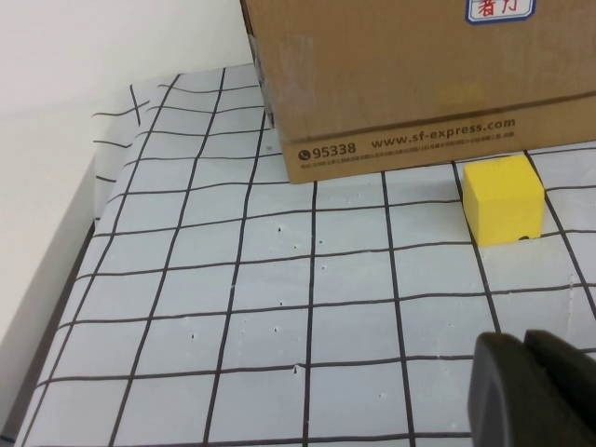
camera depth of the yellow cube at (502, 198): 30.3 cm
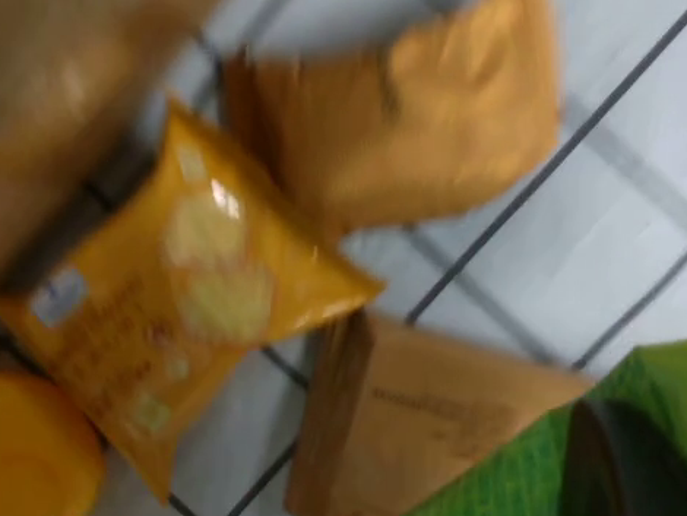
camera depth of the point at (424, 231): 24.0 cm
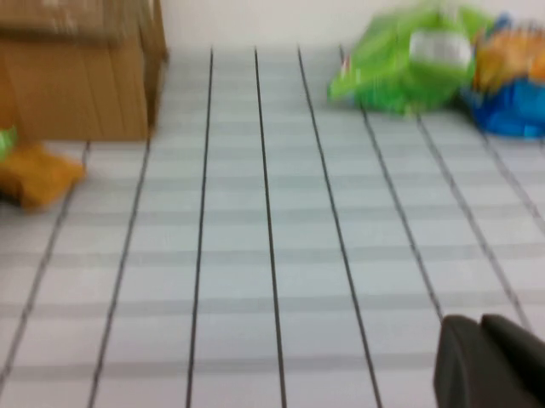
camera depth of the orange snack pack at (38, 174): 35.6 cm
